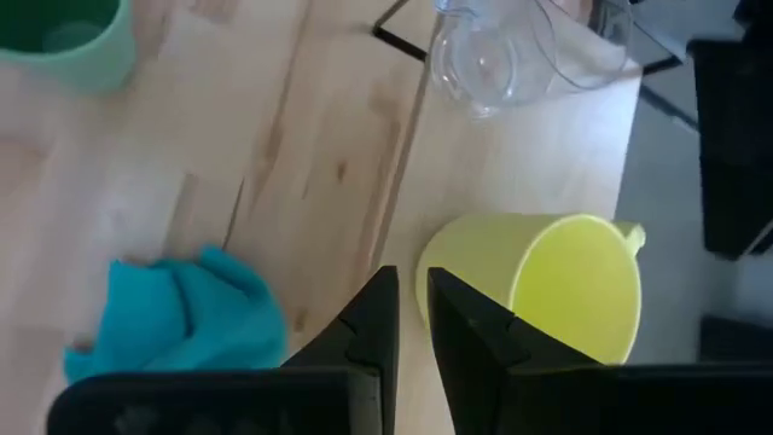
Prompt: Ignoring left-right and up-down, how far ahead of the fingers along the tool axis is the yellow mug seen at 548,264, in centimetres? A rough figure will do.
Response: I'd say 9 centimetres.

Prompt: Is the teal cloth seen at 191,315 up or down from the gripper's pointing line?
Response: Go down.

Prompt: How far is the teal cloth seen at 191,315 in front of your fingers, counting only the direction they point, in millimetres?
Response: 149 millimetres ahead.

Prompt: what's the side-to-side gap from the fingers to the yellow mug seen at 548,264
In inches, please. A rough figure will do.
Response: Around 3 inches to the right.

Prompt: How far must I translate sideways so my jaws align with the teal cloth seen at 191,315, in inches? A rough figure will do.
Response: It's 6 inches to the left.

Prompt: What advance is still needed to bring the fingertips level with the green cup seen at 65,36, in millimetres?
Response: 213 millimetres forward.

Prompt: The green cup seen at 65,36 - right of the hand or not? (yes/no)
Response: No.

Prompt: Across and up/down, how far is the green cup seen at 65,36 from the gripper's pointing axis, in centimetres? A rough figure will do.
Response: You'd move 24 centimetres to the left and 8 centimetres up.

